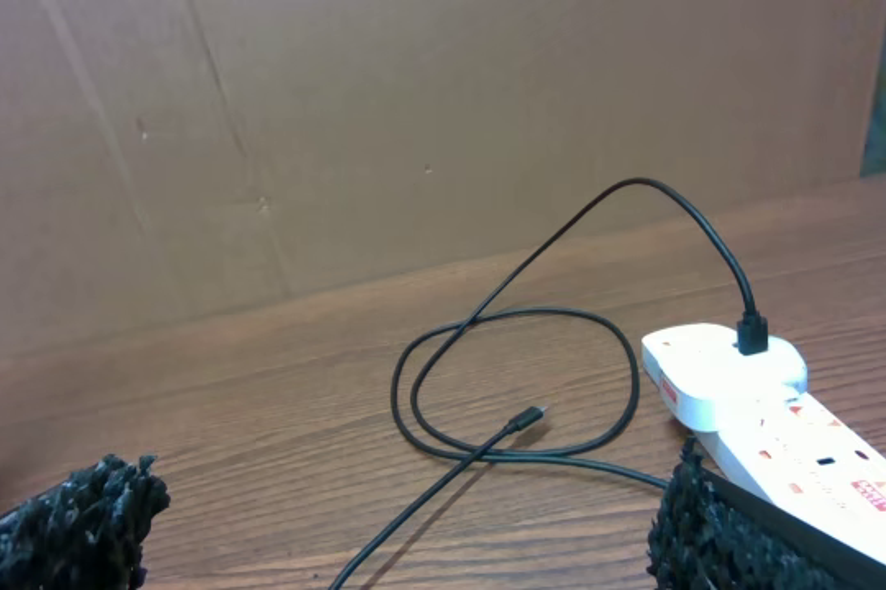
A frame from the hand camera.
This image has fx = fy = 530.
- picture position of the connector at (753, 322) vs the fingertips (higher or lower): Higher.
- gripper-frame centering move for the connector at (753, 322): Right: 18.2 cm / down: 6.0 cm.
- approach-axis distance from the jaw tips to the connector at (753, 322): 17.9 cm.
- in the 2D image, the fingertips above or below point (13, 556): Above.
